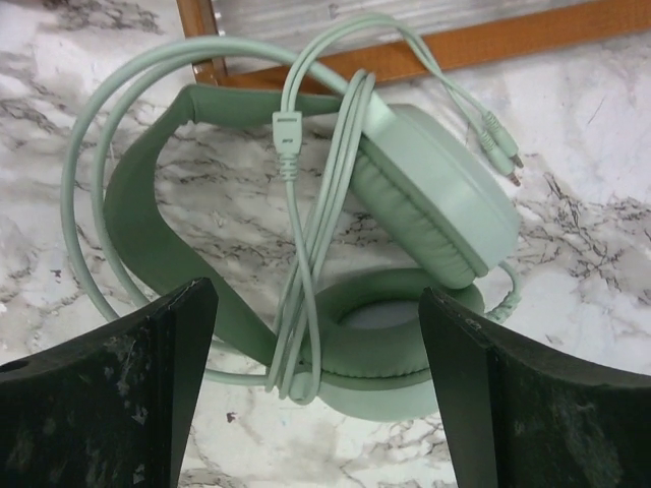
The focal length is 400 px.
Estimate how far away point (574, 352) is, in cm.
28.0
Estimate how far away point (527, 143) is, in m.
0.255
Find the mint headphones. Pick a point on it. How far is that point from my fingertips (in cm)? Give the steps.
Where the fingertips would meet: pixel (312, 299), depth ~ 14.9 cm
Mint headphones: pixel (419, 182), depth ~ 16.0 cm
Forward = object depth - fingertip depth = 16.0 - 14.9 = 1.1 cm
Right of the fingertips ~ 4.2 cm
Down from the fingertips ~ -4.5 cm
Straight-line distance = sqrt(forward**2 + right**2 + down**2) = sqrt(1.1**2 + 4.2**2 + (-4.5)**2) = 6.3 cm
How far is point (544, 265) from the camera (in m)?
0.269
